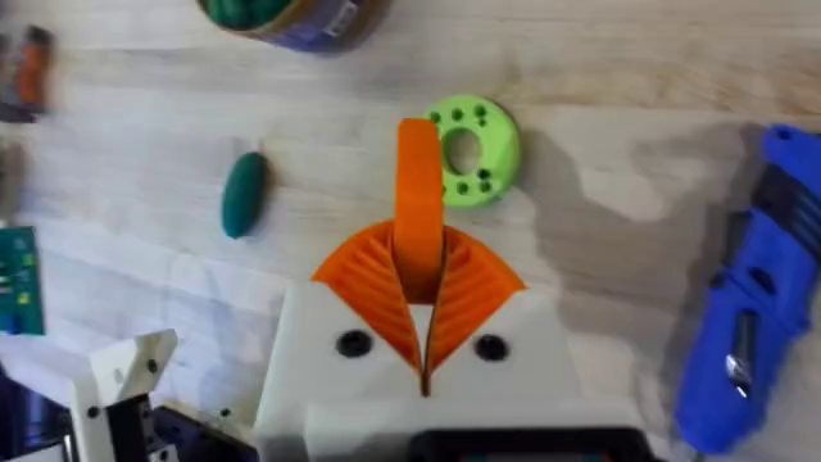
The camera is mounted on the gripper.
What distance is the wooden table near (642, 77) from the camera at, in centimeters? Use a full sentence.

The wooden table near (642, 77) appears at a camera distance of 33.2 centimeters.

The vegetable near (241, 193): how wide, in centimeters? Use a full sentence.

The vegetable near (241, 193) measures 4.4 centimeters across.

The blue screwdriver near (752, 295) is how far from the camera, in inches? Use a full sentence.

The depth of the blue screwdriver near (752, 295) is 10.9 inches.

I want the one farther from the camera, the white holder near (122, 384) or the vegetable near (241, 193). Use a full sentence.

As for the white holder near (122, 384) and the vegetable near (241, 193), the farther away is the vegetable.

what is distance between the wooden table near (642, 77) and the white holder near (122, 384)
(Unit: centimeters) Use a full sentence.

The vector from the wooden table near (642, 77) to the white holder near (122, 384) has a length of 42.5 centimeters.

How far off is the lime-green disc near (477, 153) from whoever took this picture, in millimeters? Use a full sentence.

From where the picture was taken, the lime-green disc near (477, 153) is about 384 millimeters away.

